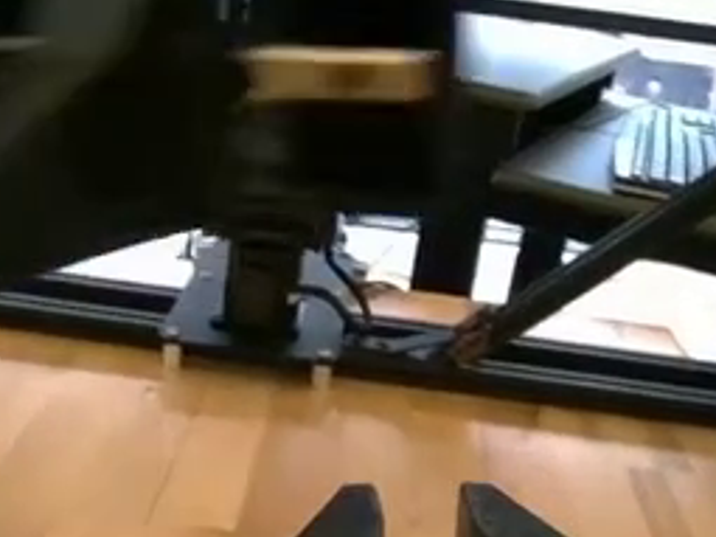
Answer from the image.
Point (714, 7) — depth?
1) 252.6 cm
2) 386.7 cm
1) 252.6 cm
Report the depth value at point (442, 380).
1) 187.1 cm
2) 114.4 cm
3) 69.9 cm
3) 69.9 cm
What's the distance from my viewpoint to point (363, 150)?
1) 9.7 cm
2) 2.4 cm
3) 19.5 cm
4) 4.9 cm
3) 19.5 cm
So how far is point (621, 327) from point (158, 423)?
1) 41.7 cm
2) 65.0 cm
1) 41.7 cm
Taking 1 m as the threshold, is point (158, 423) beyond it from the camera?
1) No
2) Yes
1) No
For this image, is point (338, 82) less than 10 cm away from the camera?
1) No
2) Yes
1) No
